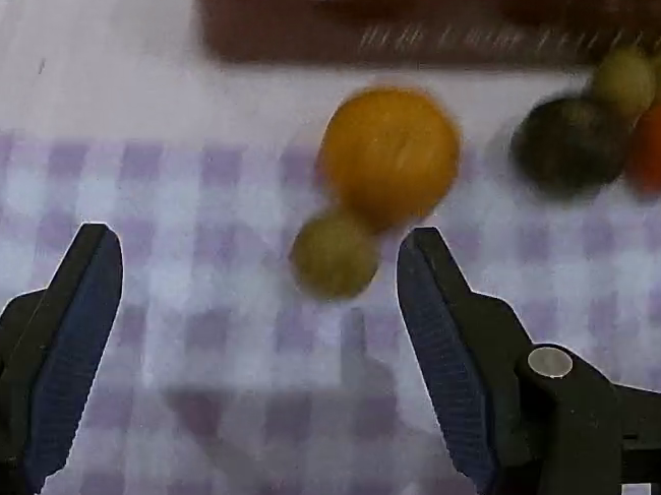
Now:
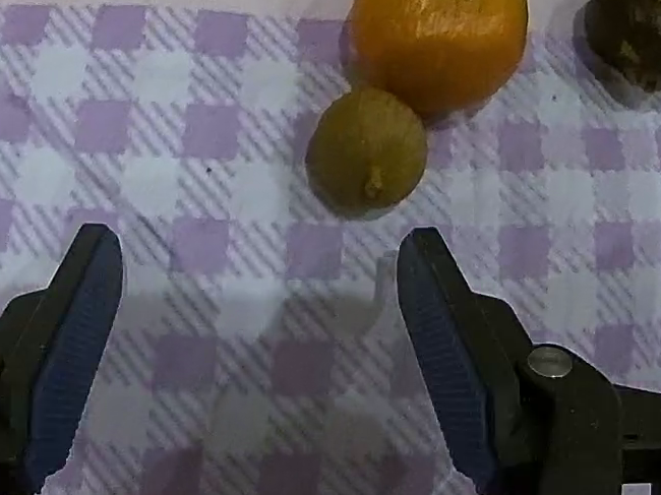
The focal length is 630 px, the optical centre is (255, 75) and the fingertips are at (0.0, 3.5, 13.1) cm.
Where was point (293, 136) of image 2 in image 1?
[279, 242]
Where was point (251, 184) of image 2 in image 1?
[246, 281]
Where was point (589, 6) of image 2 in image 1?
[520, 128]
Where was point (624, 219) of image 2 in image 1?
[551, 297]
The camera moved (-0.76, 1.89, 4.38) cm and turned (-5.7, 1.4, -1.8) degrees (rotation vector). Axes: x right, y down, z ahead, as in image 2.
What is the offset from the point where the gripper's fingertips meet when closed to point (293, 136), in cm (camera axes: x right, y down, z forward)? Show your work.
Same point in image 1: (279, 242)
Lens distortion: too large to triangulate
Depth ≈ 14.6 cm
Right of the camera = (x − centre x) × depth ÷ focal length = (293 − 255) × 14.6 ÷ 630 = 0.9 cm
Down from the camera = (y − centre y) × depth ÷ focal length = (136 − 75) × 14.6 ÷ 630 = 1.4 cm
Offset = (right, down, depth) − fingertips = (0.9, 1.4, 14.6) − (0.0, 3.5, 13.1) = (0.9, -2.1, 1.5) cm
Between the fingers? no
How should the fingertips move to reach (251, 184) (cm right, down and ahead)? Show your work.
Same point in image 1: (246, 281)
Lens distortion: too large to triangulate
Depth ≈ 14.1 cm
Right of the camera = (x − centre x) × depth ÷ focal length = (251 − 255) × 14.1 ÷ 630 = -0.1 cm
Down from the camera = (y − centre y) × depth ÷ focal length = (184 − 75) × 14.1 ÷ 630 = 2.4 cm
Offset = (right, down, depth) − fingertips = (-0.1, 2.4, 14.1) − (0.0, 3.5, 13.1) = (-0.1, -1.1, 1.0) cm
Between the fingers? maybe
